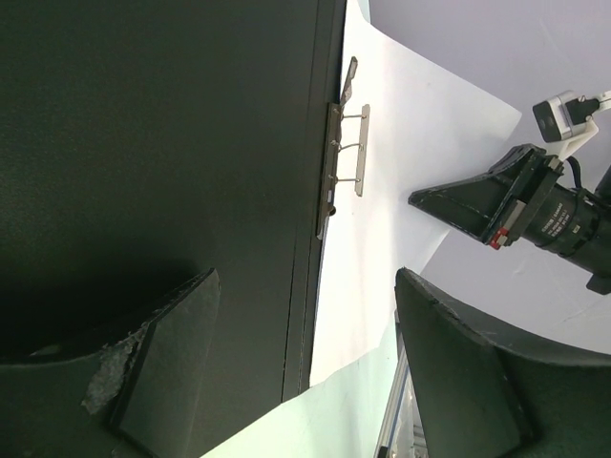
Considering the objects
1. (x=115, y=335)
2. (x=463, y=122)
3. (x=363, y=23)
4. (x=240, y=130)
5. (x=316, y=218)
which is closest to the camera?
(x=115, y=335)

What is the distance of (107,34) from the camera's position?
0.341 feet

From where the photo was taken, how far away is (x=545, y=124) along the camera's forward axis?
35.6cm

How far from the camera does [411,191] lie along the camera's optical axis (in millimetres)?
389

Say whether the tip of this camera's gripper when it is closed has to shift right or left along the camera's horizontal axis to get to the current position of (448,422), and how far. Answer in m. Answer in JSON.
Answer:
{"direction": "right", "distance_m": 0.037}

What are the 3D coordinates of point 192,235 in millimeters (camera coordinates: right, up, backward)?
(-44, -1, -140)

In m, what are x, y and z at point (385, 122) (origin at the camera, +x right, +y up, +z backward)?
(0.076, 0.109, -0.371)

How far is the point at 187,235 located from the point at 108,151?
0.042 m

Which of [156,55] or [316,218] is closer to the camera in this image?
[156,55]

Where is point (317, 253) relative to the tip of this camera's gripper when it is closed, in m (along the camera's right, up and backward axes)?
(0.008, 0.003, -0.105)

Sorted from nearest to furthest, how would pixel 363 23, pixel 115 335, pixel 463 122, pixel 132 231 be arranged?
pixel 115 335
pixel 132 231
pixel 363 23
pixel 463 122

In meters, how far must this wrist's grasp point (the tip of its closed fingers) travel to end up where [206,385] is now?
0.061

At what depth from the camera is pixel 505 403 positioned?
6.5cm

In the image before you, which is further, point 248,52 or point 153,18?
point 248,52

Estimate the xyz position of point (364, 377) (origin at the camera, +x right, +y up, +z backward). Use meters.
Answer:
(0.060, -0.157, -0.401)

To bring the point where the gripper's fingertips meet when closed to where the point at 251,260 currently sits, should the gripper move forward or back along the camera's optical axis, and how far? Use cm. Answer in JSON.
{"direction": "forward", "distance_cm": 2.9}

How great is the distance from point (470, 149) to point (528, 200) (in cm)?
7.9

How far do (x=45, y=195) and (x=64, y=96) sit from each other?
0.084 feet

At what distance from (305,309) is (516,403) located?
185mm

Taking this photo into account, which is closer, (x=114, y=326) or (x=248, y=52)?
(x=114, y=326)

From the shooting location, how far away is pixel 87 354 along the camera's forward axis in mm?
67

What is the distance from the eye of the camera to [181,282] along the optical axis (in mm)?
136

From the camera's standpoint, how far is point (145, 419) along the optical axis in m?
0.083

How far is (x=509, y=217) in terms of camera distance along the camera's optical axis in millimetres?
341

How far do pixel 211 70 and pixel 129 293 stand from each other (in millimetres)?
89

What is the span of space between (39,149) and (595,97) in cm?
40.7

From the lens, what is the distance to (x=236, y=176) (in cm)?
16.3
